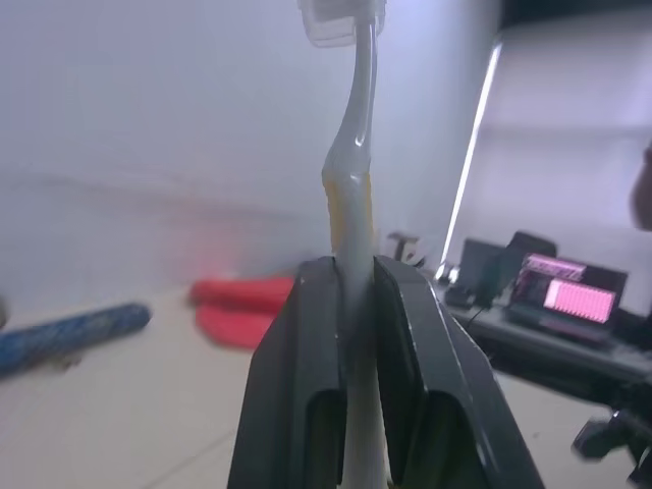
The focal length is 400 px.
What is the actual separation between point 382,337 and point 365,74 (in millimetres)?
69

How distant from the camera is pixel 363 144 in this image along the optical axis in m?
0.10

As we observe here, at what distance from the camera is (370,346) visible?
83mm

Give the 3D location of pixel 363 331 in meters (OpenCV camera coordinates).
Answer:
(0.008, 0.018, 0.083)

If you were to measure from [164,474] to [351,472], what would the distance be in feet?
0.99

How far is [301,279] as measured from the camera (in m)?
0.08

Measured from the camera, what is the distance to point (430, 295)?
7.4 cm

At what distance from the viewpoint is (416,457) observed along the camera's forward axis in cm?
6.3

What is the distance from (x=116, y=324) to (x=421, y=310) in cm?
53.1

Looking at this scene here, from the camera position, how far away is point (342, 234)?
9.2cm

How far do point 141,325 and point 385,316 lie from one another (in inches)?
21.63

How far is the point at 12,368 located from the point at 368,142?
46.5cm

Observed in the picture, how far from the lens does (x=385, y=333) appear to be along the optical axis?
0.249 ft

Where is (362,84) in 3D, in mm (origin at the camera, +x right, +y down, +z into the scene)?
(9, -43, 105)

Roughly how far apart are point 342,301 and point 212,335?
55.6 cm

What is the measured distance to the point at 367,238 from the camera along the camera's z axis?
92mm

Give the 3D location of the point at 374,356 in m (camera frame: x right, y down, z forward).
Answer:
(0.010, 0.023, 0.082)

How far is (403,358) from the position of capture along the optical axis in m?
0.06
